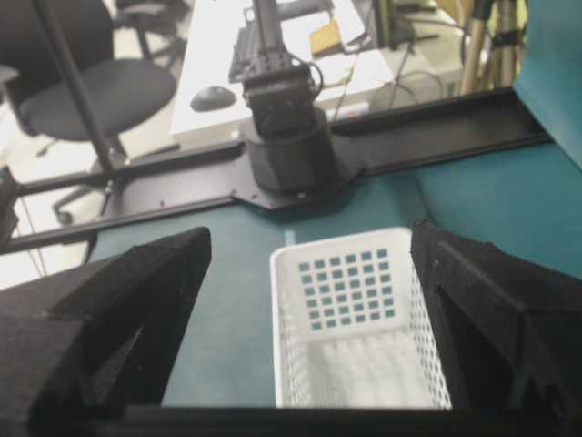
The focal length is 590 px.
Question: What's the distance from my viewpoint to the office chair near [101, 91]? Round it.
Answer: approx. 216 centimetres

Question: From where this photo was taken, how far away is the point at [515, 121]? Round it.
Answer: approx. 92 centimetres

Question: Compared with the point at [103, 77], is the basket near [350, 287] closer to the camera?
Answer: yep

Question: the depth at the point at [304, 369]? Round it.
Answer: approx. 59 centimetres

Question: Distance of the point at [76, 149] from the lens? Round it.
Answer: approx. 243 centimetres

